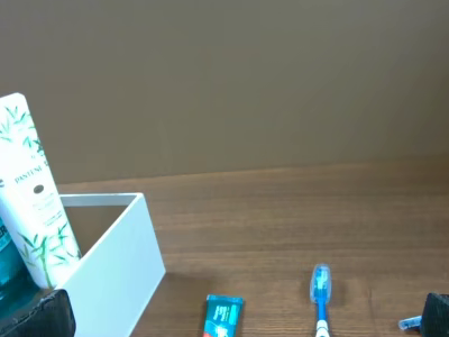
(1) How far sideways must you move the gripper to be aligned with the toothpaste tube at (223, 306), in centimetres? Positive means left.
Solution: 3.2
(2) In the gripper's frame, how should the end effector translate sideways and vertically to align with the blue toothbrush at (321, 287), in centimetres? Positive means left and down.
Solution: (-5.8, 15.9)
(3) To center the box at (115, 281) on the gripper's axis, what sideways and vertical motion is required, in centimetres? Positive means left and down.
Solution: (12.2, 13.9)
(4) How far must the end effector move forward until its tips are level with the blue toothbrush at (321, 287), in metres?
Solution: 0.188
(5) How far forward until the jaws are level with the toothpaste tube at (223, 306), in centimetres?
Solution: 18.3
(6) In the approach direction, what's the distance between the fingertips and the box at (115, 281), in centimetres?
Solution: 17.1
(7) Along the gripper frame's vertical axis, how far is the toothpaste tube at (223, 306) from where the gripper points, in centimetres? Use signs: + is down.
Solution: 17.8
